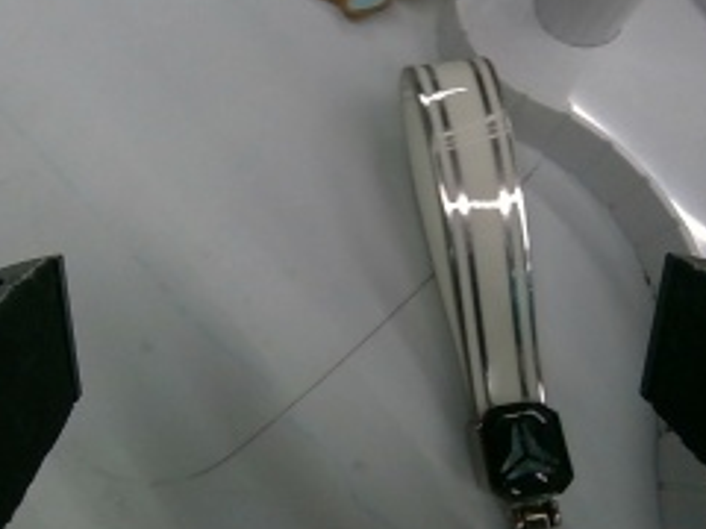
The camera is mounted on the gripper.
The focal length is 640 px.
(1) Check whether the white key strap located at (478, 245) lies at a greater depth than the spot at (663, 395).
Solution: Yes
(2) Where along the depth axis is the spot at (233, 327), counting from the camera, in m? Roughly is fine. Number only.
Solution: 0.13
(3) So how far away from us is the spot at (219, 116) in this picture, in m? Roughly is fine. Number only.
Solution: 0.15
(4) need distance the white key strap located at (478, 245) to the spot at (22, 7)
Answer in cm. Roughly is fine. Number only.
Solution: 12
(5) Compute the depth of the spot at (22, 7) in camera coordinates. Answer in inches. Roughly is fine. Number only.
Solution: 6
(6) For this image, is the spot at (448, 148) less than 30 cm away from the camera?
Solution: Yes
